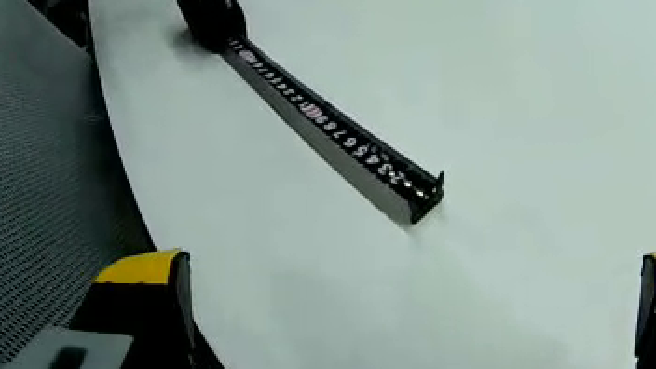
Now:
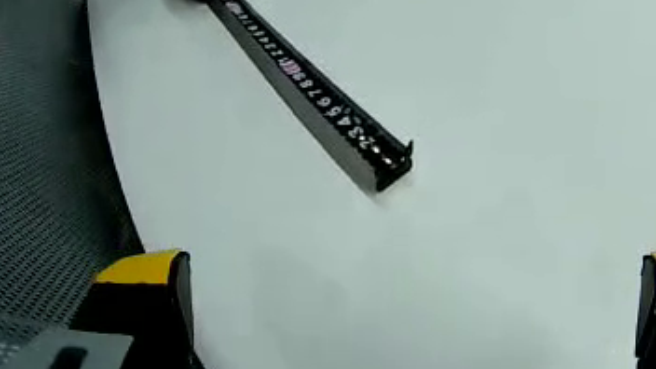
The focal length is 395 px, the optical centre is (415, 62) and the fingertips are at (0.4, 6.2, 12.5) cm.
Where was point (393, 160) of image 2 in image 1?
[425, 192]
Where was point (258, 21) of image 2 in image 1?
[273, 68]
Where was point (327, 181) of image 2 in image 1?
[359, 218]
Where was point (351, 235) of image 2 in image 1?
[385, 266]
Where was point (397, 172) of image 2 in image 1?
[430, 203]
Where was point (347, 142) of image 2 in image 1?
[378, 179]
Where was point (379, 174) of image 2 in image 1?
[412, 207]
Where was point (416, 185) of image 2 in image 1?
[447, 214]
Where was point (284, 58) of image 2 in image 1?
[304, 103]
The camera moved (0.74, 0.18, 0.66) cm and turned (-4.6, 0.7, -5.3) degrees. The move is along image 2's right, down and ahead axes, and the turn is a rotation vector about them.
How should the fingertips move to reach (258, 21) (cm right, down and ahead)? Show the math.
In image 1: (273, 68)
Lens distortion: too large to triangulate
Depth: about 28.9 cm
Right of the camera: about -12.3 cm
Down from the camera: about -3.2 cm
Offset = (right, down, depth) - fingertips = (-12.3, -3.2, 28.9) - (0.4, 6.2, 12.5) = (-12.7, -9.4, 16.4) cm
Is that point where the fingertips would close? no
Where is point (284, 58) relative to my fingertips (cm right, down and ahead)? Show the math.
In image 1: (304, 103)
Lens distortion: too large to triangulate
Depth: about 25.6 cm
Right of the camera: about -8.9 cm
Down from the camera: about -0.3 cm
Offset = (right, down, depth) - fingertips = (-8.9, -0.3, 25.6) - (0.4, 6.2, 12.5) = (-9.3, -6.5, 13.1) cm
Is that point where the fingertips would close? no
